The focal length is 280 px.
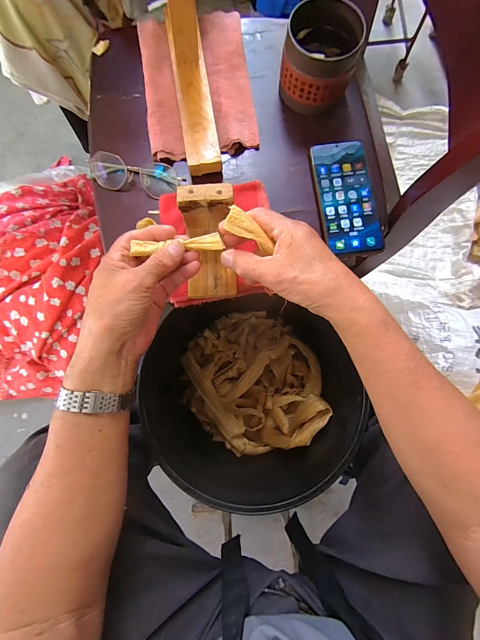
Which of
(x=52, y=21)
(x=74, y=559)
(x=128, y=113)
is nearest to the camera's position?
(x=74, y=559)

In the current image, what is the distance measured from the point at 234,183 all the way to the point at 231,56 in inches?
7.85

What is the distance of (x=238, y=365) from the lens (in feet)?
1.843

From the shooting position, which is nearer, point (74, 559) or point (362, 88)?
point (74, 559)

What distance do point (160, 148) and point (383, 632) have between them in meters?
0.627

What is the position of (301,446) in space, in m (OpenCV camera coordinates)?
(0.109, 0.225, 0.494)

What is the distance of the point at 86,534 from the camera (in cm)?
22.9

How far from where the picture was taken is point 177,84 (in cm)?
38.8

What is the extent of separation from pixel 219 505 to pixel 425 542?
0.761 feet

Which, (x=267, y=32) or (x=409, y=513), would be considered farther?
(x=267, y=32)

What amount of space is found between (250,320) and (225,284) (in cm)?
25.0

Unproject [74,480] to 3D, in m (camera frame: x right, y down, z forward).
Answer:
(-0.134, 0.130, 0.227)

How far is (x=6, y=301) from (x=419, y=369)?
0.767 metres

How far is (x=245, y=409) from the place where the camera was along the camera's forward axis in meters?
0.550

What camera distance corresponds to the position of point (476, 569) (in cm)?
22.0

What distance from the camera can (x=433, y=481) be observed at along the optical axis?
240 mm

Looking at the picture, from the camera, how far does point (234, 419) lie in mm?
549

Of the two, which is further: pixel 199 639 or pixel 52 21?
pixel 52 21

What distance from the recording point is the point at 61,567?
0.699ft

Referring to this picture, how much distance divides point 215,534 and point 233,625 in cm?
49.4

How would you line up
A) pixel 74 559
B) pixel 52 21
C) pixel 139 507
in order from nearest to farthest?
pixel 74 559 → pixel 139 507 → pixel 52 21

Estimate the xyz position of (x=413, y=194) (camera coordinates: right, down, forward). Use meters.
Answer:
(0.202, -0.146, 0.326)

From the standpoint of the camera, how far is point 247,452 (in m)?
0.543
